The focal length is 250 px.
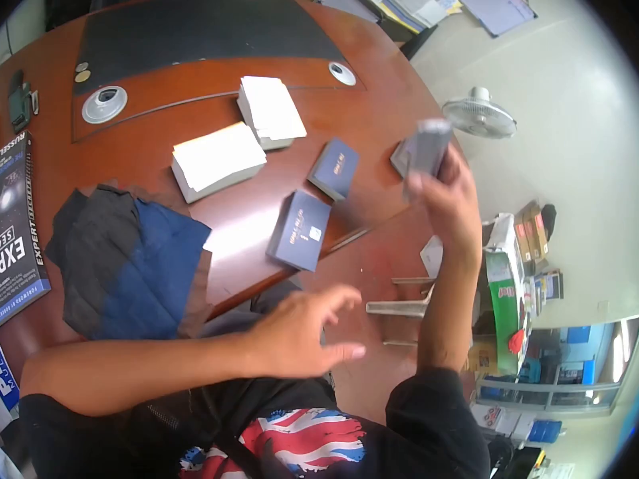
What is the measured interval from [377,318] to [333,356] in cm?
120.9

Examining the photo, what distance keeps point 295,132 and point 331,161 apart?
71 millimetres

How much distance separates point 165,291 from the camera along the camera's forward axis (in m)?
0.201

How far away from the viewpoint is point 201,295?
236 millimetres

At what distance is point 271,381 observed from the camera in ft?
1.075

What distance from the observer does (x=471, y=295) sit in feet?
0.928

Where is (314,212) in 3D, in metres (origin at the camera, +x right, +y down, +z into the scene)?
(-0.006, -0.033, 0.300)

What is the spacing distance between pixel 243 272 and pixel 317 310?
174 mm

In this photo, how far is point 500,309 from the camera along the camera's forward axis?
1113mm

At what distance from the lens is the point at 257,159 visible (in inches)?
9.76

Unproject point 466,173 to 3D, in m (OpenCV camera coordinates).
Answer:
(0.174, -0.079, 0.243)

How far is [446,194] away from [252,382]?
36.2 cm

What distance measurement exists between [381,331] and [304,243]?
125.3 cm

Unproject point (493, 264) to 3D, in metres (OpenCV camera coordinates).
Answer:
(0.944, 0.121, 1.073)

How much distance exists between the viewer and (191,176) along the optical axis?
205 mm

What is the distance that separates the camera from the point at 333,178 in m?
0.326

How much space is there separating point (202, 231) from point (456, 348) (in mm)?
378

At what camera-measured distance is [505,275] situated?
1.028 meters
